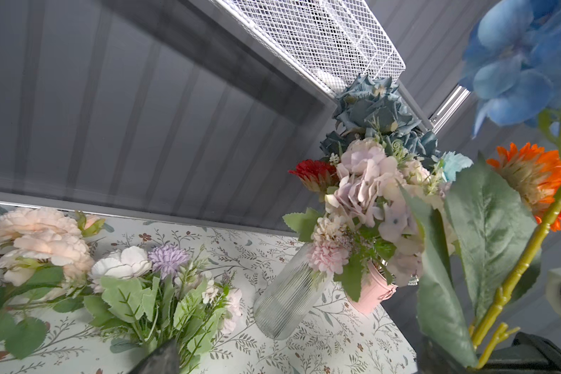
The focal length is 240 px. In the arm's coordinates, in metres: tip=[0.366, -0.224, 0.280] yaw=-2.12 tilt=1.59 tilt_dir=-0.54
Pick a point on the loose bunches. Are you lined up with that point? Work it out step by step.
Loose bunches: at (150, 266)
Spot straight below the gripper: below the image
Error right in the image: about -0.099 m
Error up in the image: about 0.171 m
Image right, in the arm's axes = (cos(yaw), sin(yaw)) = (cos(-2.12), sin(-2.12)) = (-0.522, -0.853)
Image up, in the arm's axes = (-sin(yaw), cos(yaw)) = (0.853, -0.522)
Move = error right * image right + error up * image up = -0.099 * (-0.522, -0.853) + 0.171 * (0.853, -0.522) = (0.198, -0.005) m
Goal = tip + move = (0.366, -0.224) + (0.198, -0.005) = (0.564, -0.229) m
Distance to move = sqrt(0.198^2 + (-0.005)^2) = 0.198 m
Lined up (within 0.02 m)? 0.198 >= 0.02, so no
